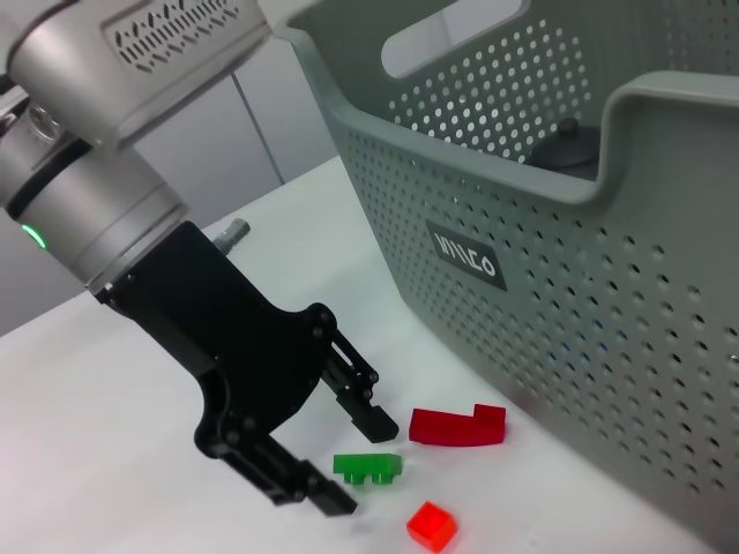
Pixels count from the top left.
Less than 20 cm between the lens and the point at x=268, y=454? No.
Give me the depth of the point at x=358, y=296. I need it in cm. Approximately 49.9 cm.
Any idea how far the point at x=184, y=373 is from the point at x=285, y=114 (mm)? Approximately 422 mm.
